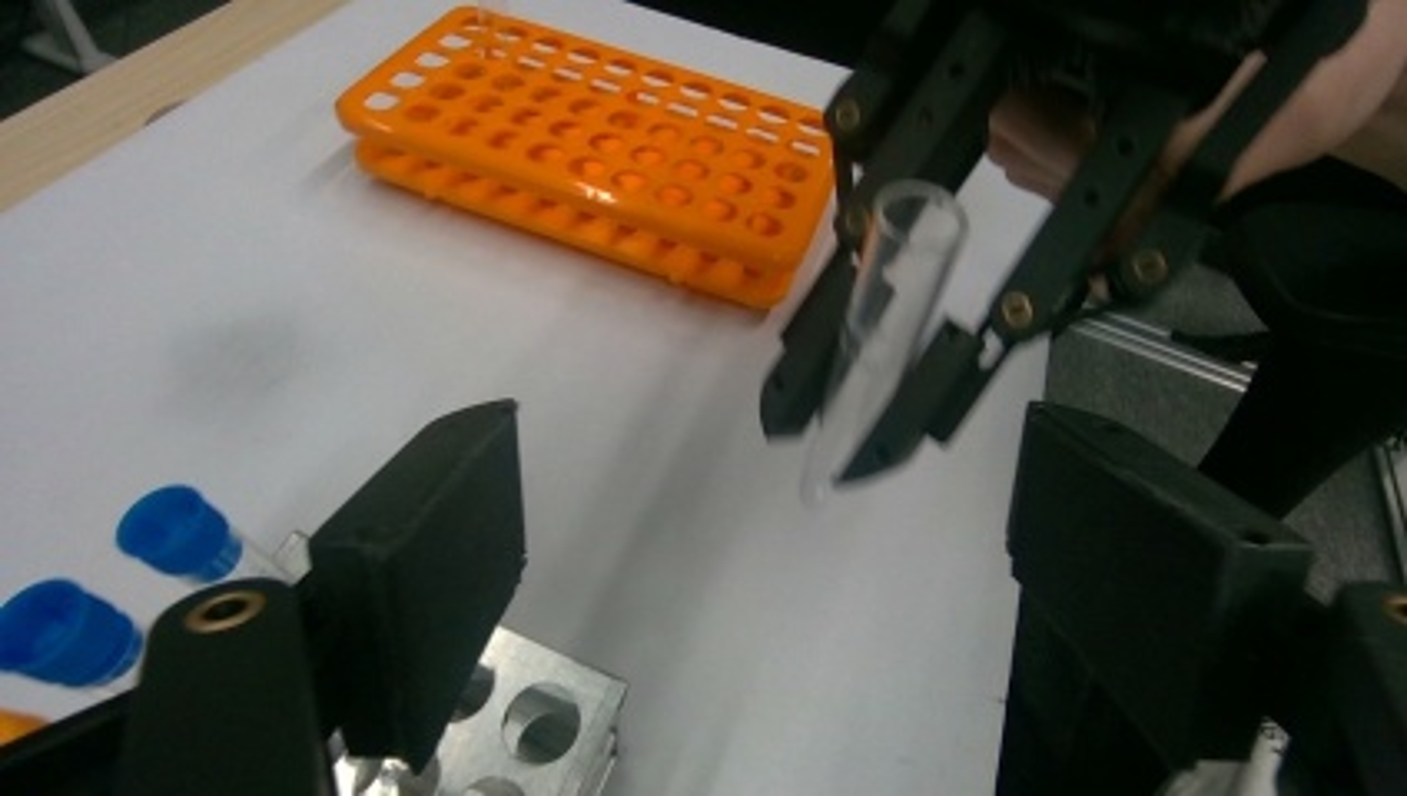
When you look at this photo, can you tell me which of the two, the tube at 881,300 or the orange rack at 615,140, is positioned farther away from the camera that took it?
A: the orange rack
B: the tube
A
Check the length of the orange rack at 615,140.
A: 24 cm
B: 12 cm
A
